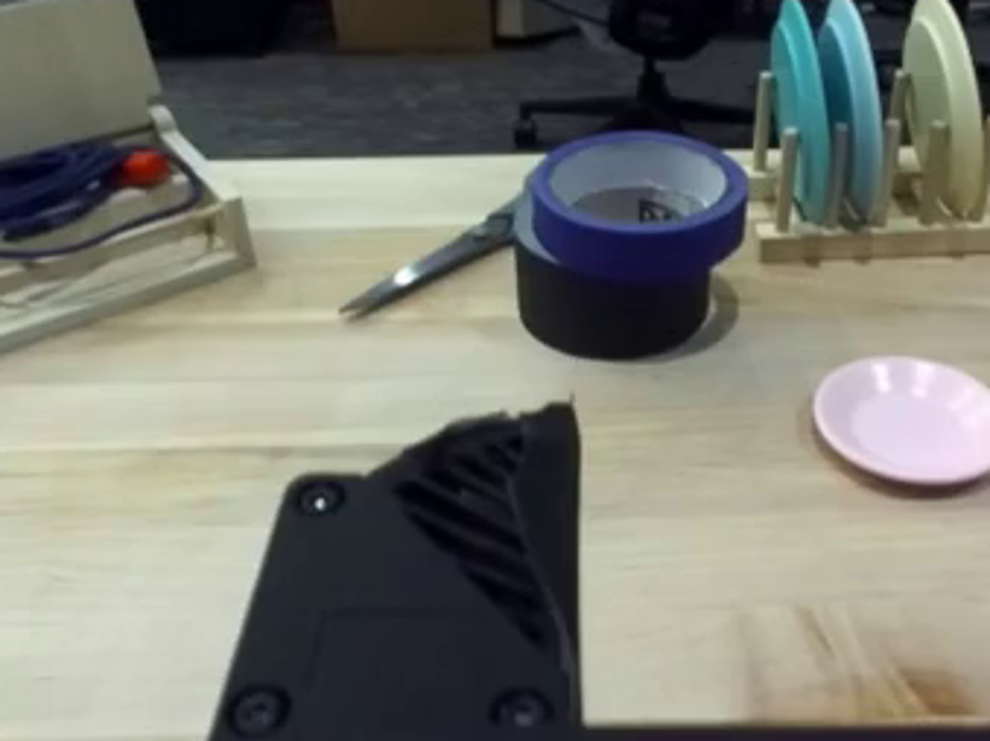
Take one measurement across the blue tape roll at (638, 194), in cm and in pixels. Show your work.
True span ~ 9.1 cm
Opposite edges: (532, 205), (743, 205)
Span in the image = 743 - 532 = 211 px
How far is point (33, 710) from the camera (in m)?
0.343
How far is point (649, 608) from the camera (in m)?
0.373
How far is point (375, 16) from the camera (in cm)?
309.2
